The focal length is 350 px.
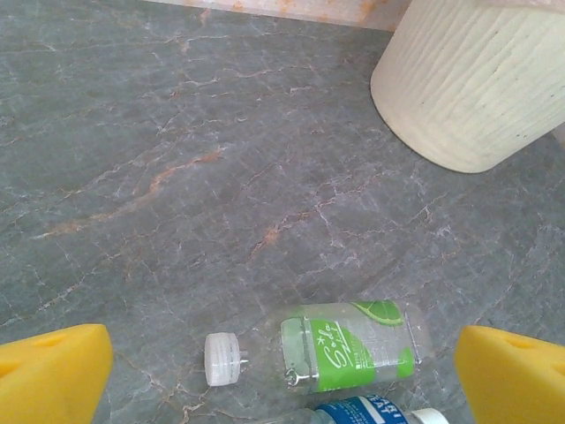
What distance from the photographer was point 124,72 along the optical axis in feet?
1.188

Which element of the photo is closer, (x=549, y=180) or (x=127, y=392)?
(x=127, y=392)

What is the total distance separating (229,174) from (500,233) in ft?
1.088

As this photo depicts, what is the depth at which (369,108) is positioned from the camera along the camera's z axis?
462 millimetres

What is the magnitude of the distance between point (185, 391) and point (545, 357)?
22.3 cm

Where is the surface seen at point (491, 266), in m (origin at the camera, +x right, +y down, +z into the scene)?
(0.238, 0.060, 0.385)

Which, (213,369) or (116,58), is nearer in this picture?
(213,369)

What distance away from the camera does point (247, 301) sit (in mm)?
281

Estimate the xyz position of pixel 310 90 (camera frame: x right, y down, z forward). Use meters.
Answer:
(0.041, -0.156, 0.442)

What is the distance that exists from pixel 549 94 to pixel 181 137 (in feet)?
1.185

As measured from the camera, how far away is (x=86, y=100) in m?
0.330

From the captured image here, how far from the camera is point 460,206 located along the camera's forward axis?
420 millimetres

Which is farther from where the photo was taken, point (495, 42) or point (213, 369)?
point (495, 42)

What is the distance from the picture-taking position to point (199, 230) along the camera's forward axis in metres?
0.299

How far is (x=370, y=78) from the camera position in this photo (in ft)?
1.636

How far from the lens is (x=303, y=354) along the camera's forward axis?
21.9 cm

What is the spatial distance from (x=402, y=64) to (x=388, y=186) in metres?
0.148
